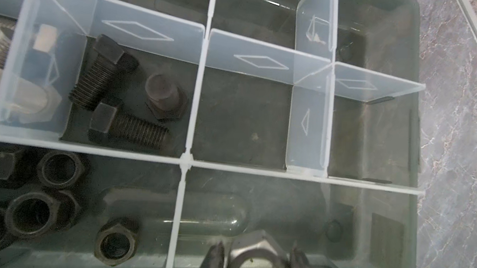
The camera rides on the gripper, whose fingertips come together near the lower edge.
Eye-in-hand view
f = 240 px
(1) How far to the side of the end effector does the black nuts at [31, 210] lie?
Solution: Left: 113 mm
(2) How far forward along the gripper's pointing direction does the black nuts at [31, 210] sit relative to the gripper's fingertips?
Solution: About 28 mm
